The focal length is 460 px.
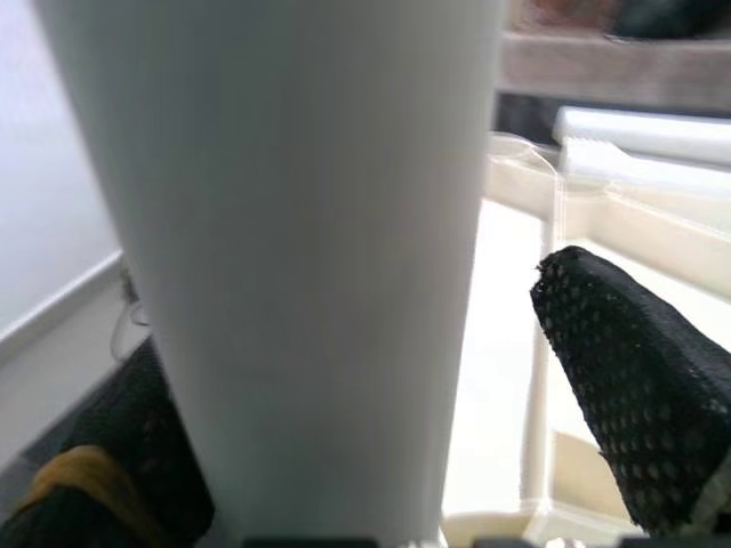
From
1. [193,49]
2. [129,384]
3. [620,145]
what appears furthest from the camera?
[620,145]

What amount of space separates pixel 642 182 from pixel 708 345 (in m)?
0.22

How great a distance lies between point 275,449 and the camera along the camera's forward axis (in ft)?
0.20

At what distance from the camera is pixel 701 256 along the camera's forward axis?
0.22 metres

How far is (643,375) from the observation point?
65mm

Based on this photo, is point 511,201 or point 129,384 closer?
point 129,384

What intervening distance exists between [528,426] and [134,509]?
0.13 meters

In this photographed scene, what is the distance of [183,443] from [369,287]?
0.113 ft

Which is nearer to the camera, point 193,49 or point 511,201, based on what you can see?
point 193,49

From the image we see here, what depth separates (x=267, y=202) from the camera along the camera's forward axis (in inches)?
1.88

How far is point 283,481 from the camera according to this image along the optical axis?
63 mm

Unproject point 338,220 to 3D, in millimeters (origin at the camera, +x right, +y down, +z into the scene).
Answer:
(-3, -5, 49)

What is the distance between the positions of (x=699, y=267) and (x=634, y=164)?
68 mm

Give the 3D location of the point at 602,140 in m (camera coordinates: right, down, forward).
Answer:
(0.142, -0.078, 0.276)

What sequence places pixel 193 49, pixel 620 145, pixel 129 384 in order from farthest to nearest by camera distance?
pixel 620 145, pixel 129 384, pixel 193 49

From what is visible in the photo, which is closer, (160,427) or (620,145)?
(160,427)

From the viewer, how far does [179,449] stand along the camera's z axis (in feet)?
0.20

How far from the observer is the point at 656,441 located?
0.203 feet

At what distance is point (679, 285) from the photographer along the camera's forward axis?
22.6cm

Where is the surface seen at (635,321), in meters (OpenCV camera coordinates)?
(0.041, 0.008, 0.070)

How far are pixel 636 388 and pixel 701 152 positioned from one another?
0.25 m

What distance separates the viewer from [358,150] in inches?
1.86

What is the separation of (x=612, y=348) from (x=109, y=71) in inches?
2.98
